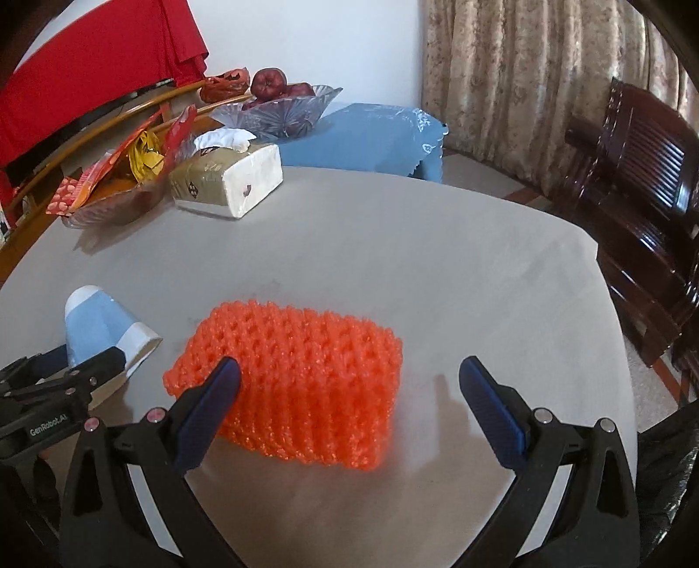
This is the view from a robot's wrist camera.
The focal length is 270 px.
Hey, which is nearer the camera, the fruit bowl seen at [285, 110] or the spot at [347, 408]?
The spot at [347, 408].
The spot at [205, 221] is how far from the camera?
Around 25.0 centimetres.
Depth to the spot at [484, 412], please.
Around 8.2 centimetres.
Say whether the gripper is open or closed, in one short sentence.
The gripper is open.
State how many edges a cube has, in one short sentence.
A cube has twelve edges.
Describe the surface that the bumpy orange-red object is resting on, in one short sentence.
It is resting on a plain, light grey tabletop.
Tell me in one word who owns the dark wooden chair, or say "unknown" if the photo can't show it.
Unknown
